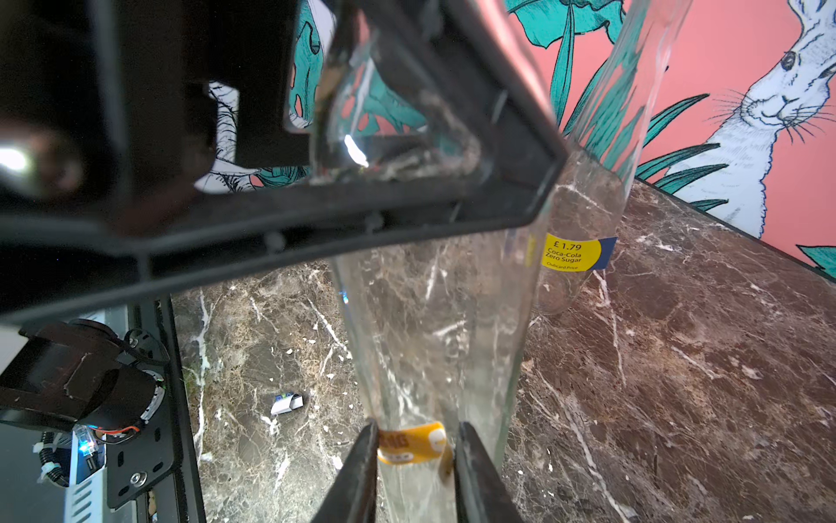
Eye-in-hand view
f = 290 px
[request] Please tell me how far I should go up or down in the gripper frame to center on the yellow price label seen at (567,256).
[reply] down 25 mm
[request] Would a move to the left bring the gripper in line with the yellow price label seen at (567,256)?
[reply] no
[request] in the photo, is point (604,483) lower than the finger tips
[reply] yes
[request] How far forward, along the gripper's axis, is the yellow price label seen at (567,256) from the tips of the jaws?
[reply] 188 mm
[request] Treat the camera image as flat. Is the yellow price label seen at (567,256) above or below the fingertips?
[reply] above
